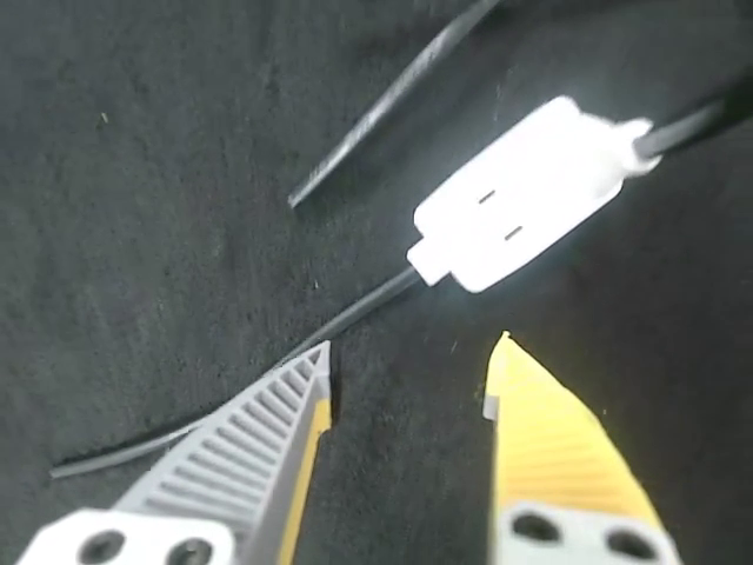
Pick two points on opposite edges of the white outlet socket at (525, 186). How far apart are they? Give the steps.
Real span ≈ 3.0 cm
Edge pixels: (493, 143), (563, 235)
Span in pixels = sqrt((563 - 493)^2 + (235 - 143)^2) = 116 px
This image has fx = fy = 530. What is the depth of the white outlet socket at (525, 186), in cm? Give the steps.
Depth = focal length * real span / span in pixels = 530 * 3.0 / 116 = 13.7 cm
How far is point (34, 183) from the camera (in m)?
0.152
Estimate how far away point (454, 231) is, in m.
0.141
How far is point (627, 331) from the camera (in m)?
0.165
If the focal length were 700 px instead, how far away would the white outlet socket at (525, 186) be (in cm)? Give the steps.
Depth = focal length * real span / span in pixels = 700 * 3.0 / 116 = 18.1 cm
